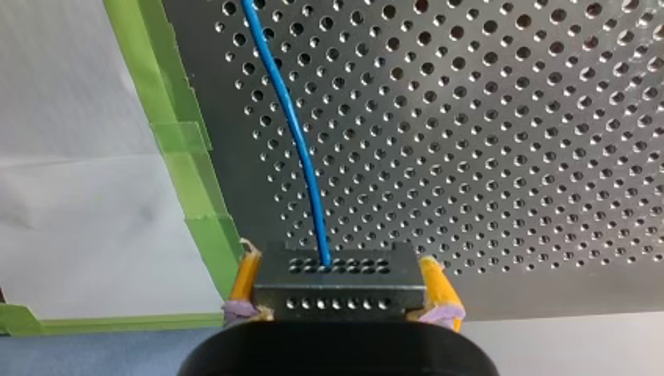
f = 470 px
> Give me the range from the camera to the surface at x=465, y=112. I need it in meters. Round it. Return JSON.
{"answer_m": 0.33}
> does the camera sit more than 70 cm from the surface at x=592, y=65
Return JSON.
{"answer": false}
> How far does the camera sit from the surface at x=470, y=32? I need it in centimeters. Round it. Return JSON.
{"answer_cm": 30}
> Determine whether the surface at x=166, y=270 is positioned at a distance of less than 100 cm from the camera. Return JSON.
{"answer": true}
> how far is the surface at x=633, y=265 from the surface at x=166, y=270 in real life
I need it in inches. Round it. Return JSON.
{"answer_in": 16}
